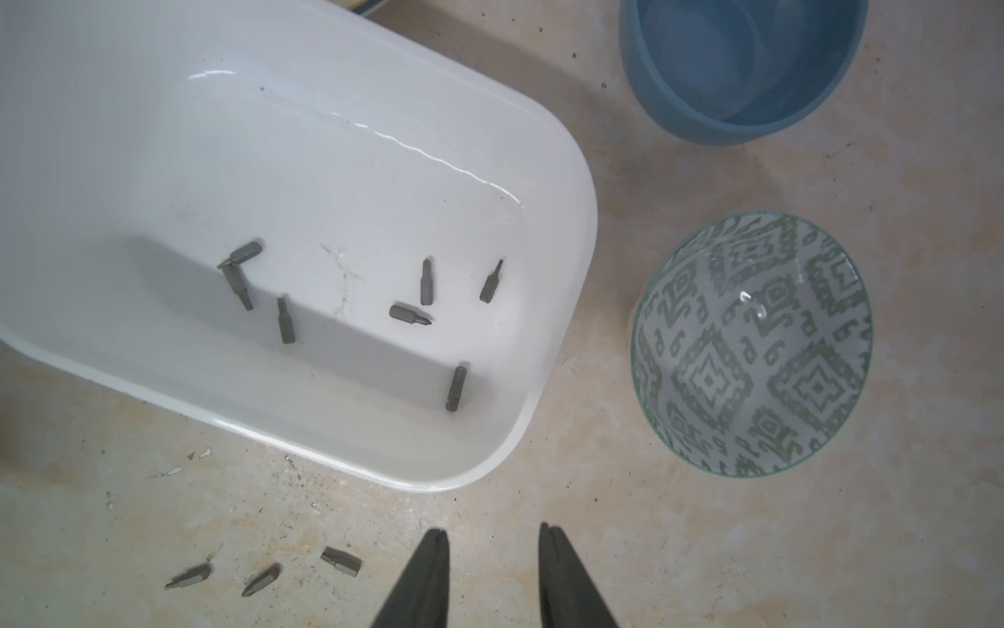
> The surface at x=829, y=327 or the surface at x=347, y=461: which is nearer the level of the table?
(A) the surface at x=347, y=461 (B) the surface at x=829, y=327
B
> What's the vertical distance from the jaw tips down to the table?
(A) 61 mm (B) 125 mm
B
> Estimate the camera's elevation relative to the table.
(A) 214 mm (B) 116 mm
A
